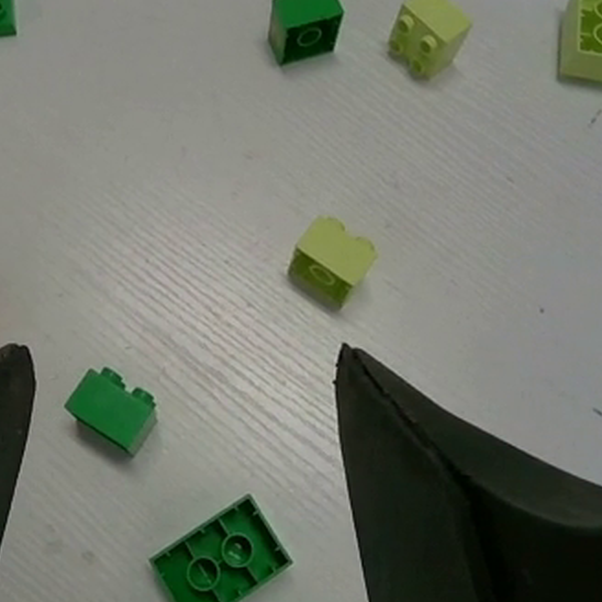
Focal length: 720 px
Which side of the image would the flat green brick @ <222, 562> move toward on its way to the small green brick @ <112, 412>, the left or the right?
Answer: left
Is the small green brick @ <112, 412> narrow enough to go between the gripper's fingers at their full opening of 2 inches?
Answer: yes
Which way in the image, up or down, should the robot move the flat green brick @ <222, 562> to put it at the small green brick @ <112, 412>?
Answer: up
